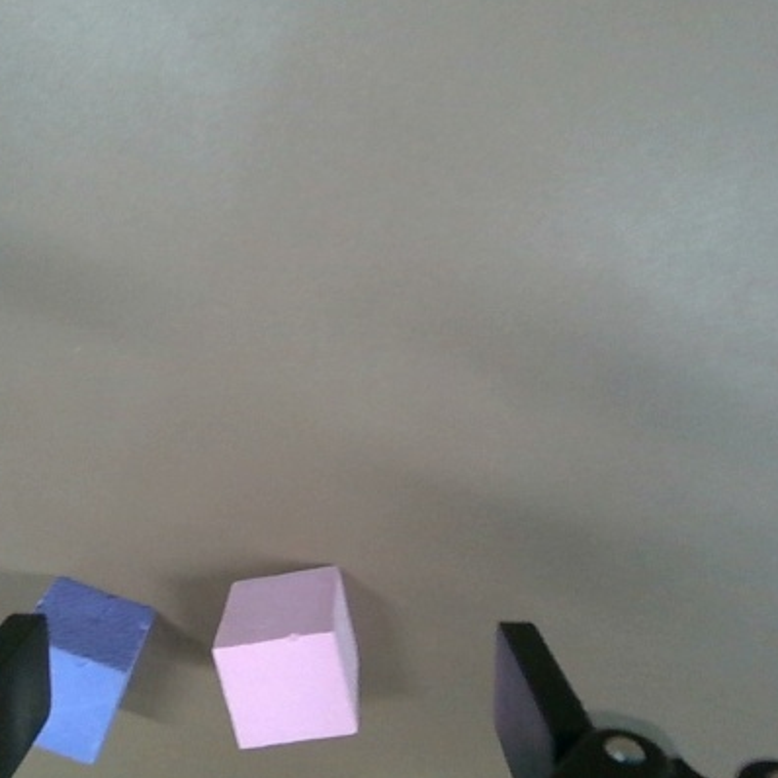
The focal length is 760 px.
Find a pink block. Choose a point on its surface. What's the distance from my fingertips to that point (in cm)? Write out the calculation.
Where the fingertips would meet: at (273, 660), depth ≈ 16.4 cm
Pink block: at (286, 653), depth ≈ 36.0 cm
Ahead = object depth − fingertip depth = 36.0 − 16.4 = 19.6 cm
Right of the fingertips ≈ -0.6 cm
Down from the fingertips ≈ 7.1 cm
Straight-line distance = √(ahead² + right² + down²) = √(19.6² + (-0.6)² + 7.1²) = 20.9 cm
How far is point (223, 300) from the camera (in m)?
0.380
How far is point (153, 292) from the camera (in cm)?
38.1
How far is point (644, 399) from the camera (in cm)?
38.5
